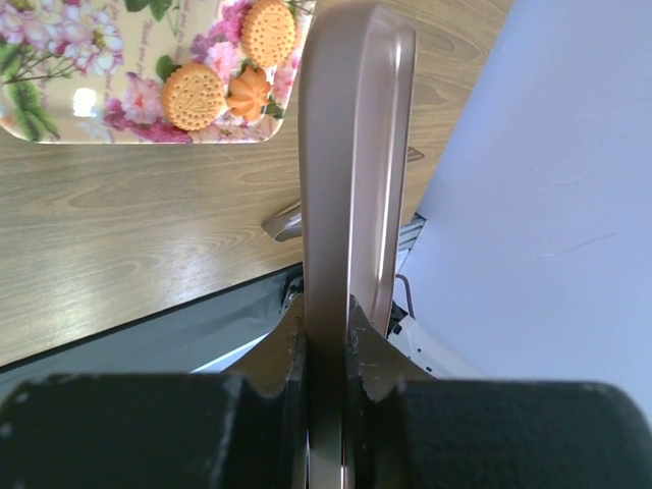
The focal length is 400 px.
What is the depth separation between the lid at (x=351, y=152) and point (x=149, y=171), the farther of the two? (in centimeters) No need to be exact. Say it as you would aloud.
Twenty-three centimetres
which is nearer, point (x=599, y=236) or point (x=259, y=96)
Point (x=259, y=96)
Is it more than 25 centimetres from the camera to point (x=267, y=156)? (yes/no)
Yes
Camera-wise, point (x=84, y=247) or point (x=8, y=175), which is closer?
Point (x=8, y=175)
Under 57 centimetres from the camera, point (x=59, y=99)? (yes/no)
Yes
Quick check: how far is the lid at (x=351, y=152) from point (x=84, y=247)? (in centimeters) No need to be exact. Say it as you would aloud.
Thirty centimetres
